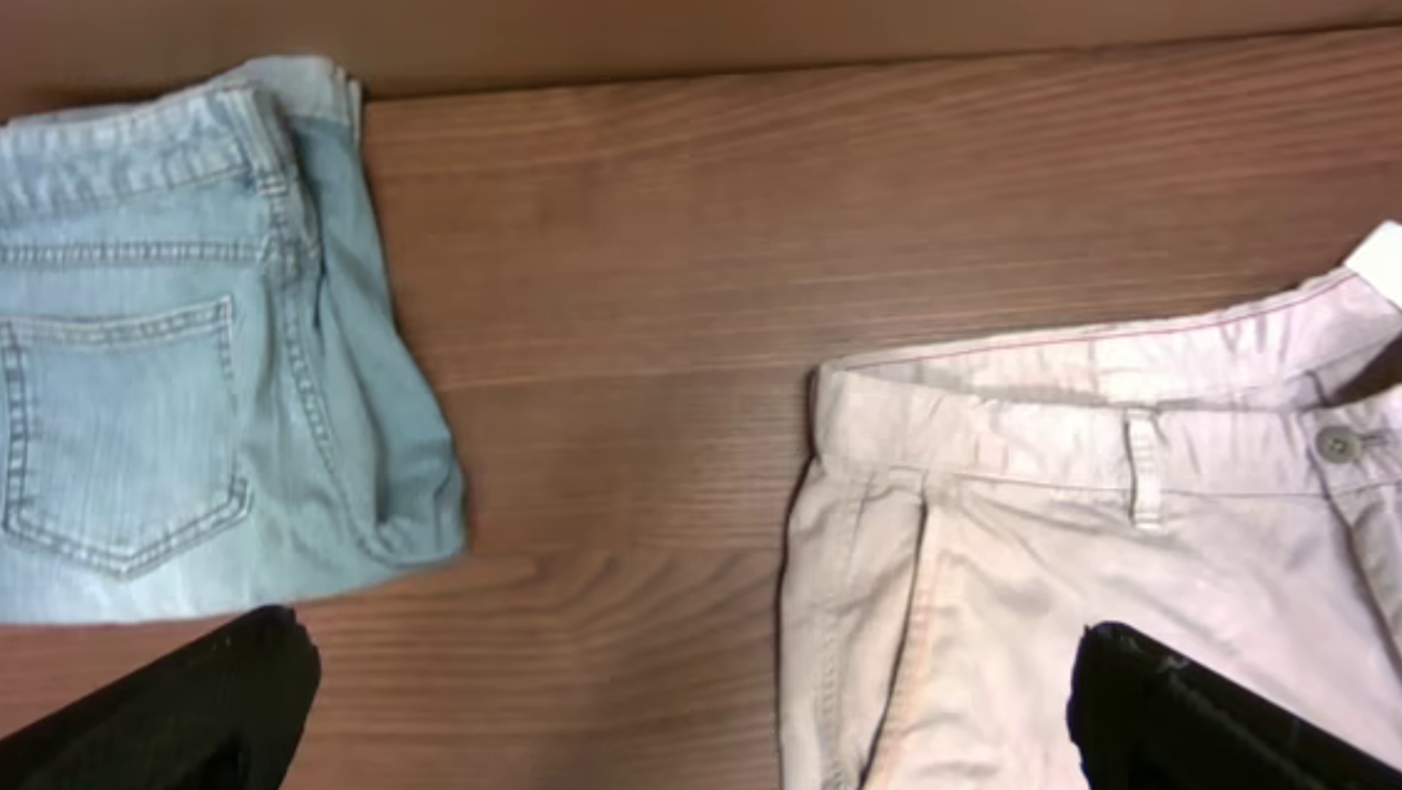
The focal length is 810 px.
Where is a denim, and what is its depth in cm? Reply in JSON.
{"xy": [195, 464], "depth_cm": 39.2}
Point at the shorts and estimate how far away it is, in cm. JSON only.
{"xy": [1196, 477], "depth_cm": 38.4}
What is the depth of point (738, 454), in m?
0.404
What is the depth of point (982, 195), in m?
0.420
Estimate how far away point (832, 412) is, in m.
0.401
